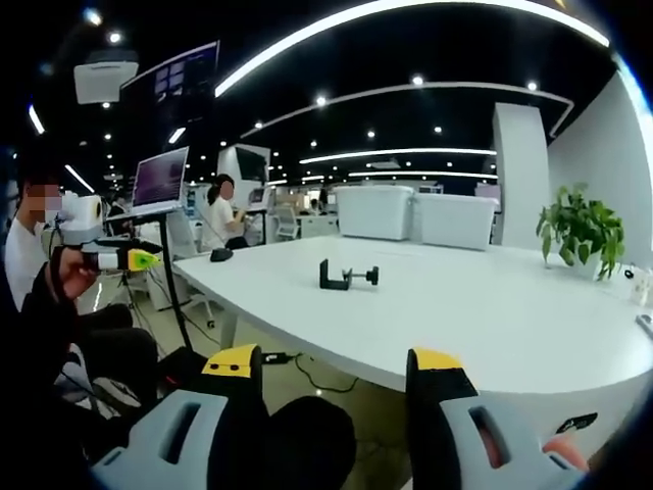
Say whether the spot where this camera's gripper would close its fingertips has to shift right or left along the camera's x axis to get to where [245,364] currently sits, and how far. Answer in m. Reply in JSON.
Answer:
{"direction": "left", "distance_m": 0.053}

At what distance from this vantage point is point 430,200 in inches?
35.76

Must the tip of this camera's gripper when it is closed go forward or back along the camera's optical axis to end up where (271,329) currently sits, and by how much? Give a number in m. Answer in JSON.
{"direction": "forward", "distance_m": 0.143}

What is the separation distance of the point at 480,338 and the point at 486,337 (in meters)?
0.010

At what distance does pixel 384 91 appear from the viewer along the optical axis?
2545mm

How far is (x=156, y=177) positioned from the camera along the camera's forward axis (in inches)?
24.86

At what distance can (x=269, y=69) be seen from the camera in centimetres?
222.5

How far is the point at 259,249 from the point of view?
31.66 inches

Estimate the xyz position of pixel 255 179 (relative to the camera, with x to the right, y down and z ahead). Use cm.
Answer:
(-86.7, -71.9, 213.5)

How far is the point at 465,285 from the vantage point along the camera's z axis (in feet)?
1.344

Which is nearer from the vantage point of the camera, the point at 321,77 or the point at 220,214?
the point at 220,214

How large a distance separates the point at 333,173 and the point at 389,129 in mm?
1837

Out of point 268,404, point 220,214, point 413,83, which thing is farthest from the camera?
point 413,83

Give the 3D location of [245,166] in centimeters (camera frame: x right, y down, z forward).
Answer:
(-93.6, -81.5, 198.3)

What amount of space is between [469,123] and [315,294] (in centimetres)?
457.9

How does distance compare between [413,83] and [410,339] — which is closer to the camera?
[410,339]

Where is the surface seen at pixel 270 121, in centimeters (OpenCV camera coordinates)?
(-132.9, -253.2, 373.8)

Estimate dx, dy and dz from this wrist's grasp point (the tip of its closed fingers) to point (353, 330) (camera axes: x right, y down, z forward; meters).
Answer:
(0.012, 0.054, 0.135)

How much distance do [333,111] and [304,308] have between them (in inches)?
173.08

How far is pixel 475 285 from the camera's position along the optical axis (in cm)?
40.6

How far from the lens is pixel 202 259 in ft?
2.002

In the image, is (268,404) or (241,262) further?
(268,404)

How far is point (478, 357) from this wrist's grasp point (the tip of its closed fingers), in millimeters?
169

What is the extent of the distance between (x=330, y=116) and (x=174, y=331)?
14.605 ft

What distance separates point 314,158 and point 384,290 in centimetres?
534.6

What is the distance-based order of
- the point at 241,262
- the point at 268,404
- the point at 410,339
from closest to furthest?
the point at 410,339, the point at 241,262, the point at 268,404

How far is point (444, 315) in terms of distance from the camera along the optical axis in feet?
0.933
